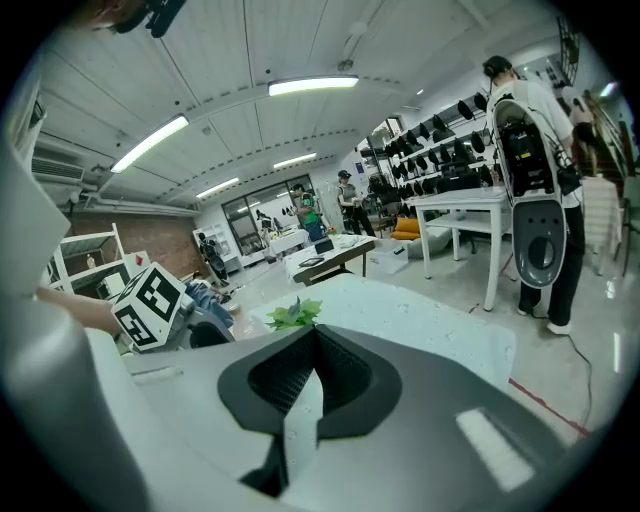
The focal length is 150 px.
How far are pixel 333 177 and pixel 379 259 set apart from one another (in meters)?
3.957

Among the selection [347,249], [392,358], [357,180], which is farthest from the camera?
[357,180]

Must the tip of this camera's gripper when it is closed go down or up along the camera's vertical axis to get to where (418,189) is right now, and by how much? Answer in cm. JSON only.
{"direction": "up", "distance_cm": 116.2}

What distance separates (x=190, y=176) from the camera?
2699 mm

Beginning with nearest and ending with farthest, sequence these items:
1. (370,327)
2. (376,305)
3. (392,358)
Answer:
(392,358), (370,327), (376,305)

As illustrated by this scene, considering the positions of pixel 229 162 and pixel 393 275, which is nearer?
pixel 393 275

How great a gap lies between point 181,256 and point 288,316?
495.7cm

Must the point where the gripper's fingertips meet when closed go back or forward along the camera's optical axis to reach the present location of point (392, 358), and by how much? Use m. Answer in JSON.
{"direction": "back", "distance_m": 0.044}

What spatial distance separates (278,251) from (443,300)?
8.239 ft

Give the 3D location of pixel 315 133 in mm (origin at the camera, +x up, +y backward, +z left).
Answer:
(2929, -3134, 100)

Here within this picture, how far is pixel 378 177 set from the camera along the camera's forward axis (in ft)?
17.568

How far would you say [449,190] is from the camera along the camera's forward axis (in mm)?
1267

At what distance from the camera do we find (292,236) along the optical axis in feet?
9.003

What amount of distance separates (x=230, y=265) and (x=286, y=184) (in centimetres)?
318.3

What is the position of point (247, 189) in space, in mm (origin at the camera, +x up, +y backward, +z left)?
(1999, -4272, 2250)

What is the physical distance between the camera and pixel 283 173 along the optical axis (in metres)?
4.406

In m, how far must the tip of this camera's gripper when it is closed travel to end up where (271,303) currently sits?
0.440

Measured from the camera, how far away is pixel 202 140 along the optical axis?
6.055 feet

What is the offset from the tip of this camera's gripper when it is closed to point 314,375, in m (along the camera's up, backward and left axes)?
(-0.148, -0.104, 0.001)

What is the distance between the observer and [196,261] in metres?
3.991

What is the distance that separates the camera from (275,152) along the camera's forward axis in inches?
128.77

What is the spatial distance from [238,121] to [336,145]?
9.836ft

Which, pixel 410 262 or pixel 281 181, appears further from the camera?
pixel 281 181

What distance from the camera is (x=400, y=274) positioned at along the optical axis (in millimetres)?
1623

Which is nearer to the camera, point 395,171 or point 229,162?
point 395,171

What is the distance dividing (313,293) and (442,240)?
6.277 ft

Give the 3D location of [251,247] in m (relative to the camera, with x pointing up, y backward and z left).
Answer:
(0.191, -4.617, 2.183)
